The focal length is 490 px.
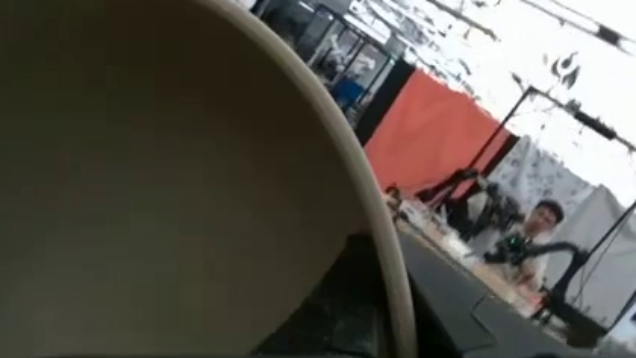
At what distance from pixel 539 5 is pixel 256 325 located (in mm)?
4631

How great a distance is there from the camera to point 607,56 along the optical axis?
3.77 meters

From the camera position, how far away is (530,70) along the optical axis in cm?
424.5

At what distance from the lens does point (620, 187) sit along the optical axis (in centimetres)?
305.7

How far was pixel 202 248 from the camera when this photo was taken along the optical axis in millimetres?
138

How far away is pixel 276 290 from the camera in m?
0.13

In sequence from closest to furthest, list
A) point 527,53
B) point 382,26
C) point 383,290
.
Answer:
1. point 383,290
2. point 527,53
3. point 382,26

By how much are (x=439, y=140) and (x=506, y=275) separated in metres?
2.61

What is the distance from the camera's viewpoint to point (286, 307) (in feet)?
0.42

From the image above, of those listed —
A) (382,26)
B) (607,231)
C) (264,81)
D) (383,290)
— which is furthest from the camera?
(382,26)

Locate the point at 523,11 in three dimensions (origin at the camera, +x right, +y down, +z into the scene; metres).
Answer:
(1.813, -1.478, 4.259)

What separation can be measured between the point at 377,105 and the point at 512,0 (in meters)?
1.84

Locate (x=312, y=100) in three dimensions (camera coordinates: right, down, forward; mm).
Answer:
(-1, -14, 89)

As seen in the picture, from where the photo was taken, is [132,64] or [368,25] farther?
[368,25]

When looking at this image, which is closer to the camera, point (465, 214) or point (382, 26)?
point (465, 214)

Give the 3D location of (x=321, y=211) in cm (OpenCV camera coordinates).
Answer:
(0.1, 0.8, 11.9)

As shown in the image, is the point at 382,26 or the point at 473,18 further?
the point at 382,26

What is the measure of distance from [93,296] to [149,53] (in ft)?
0.23

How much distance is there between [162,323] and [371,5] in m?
5.52

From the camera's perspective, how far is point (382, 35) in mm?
5310

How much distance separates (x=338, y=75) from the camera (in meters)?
5.66

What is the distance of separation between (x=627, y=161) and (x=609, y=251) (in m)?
0.63

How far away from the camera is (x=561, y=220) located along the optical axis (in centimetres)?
320.9
